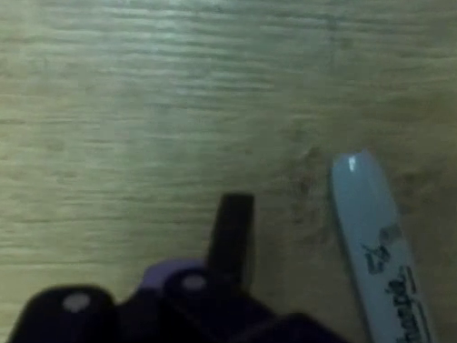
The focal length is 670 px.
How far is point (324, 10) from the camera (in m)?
0.227
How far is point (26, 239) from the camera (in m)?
0.229
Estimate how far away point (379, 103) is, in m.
0.231
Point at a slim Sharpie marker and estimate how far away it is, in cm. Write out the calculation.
Location: (385, 269)
Edge pixels: (350, 272), (411, 254)
Span in the image = sqrt((411 - 350)**2 + (272 - 254)**2) = 64 px
Real span ~ 2.1 cm
Depth = focal length * real span / span in the image = 670 * 2.1 / 64 = 22.0 cm
